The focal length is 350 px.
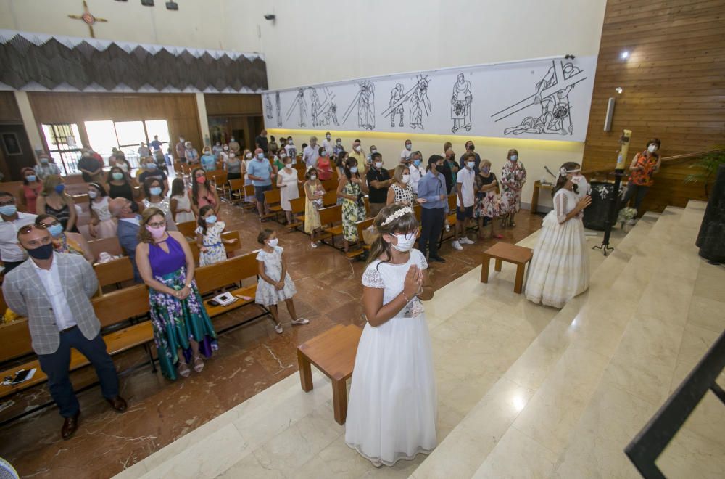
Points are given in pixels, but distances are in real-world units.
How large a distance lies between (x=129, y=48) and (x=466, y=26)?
1233 cm

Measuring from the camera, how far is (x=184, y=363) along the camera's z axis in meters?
3.65

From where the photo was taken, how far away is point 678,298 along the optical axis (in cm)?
329

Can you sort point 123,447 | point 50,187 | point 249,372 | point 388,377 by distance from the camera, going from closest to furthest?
point 388,377
point 123,447
point 249,372
point 50,187

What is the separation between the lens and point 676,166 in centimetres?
661

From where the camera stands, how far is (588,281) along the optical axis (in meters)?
4.25

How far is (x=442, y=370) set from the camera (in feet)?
10.7

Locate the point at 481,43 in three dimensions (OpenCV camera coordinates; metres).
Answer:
(3.03, -4.99, 8.89)

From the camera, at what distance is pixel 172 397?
335 centimetres

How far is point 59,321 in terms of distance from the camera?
279 centimetres

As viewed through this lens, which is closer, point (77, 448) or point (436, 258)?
point (77, 448)

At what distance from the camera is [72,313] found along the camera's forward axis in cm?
282

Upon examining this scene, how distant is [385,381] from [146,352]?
3.09 metres

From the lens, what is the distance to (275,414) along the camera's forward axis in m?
2.83

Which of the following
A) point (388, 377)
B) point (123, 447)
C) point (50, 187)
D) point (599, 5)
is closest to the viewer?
point (388, 377)

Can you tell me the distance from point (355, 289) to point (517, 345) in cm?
238

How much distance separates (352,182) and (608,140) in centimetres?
553

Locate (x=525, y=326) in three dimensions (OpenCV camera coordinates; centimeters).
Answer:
(185, 99, 394)

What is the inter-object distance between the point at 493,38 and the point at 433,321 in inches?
311

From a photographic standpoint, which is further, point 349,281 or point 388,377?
point 349,281

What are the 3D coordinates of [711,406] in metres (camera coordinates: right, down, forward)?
(2.18, 1.04, 2.17)

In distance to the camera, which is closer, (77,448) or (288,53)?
(77,448)

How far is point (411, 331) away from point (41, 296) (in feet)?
9.32
